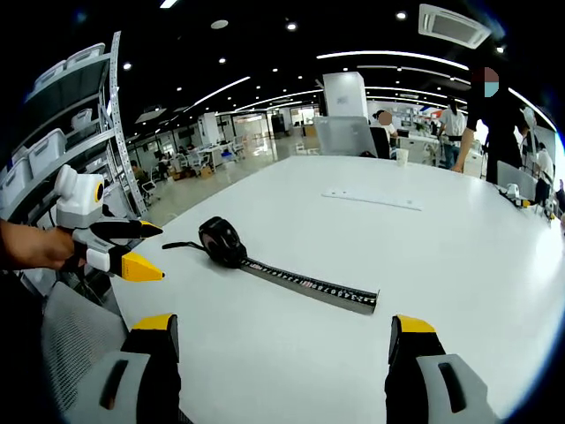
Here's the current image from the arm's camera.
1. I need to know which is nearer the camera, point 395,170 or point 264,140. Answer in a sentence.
For point 395,170 versus point 264,140, closer to the camera is point 395,170.
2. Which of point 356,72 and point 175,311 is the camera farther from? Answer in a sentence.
Of point 356,72 and point 175,311, the one with the larger depth is point 356,72.
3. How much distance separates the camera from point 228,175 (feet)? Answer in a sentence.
Along the camera's viewing axis, point 228,175 is 12.3 feet out.
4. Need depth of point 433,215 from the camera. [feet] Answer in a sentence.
Looking through the camera, point 433,215 is about 1.1 feet away.
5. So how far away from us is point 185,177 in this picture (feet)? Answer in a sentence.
Point 185,177 appears at a camera distance of 15.2 feet.
